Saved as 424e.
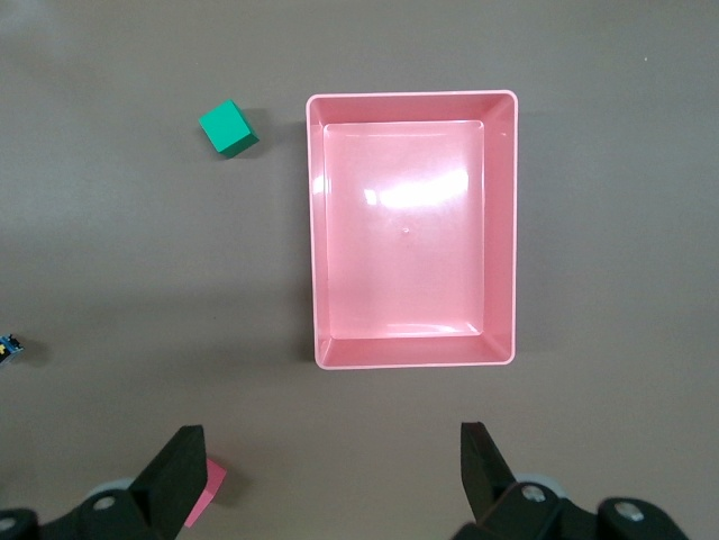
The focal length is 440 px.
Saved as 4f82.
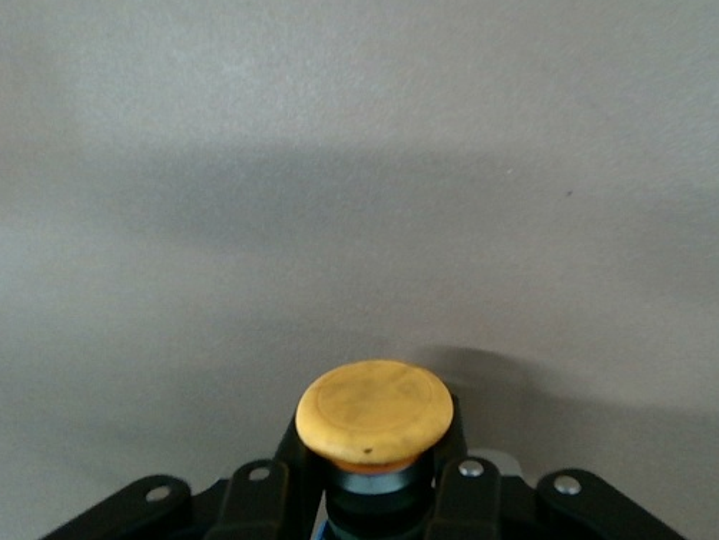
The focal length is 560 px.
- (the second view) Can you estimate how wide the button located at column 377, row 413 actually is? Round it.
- I'd estimate 4 centimeters.
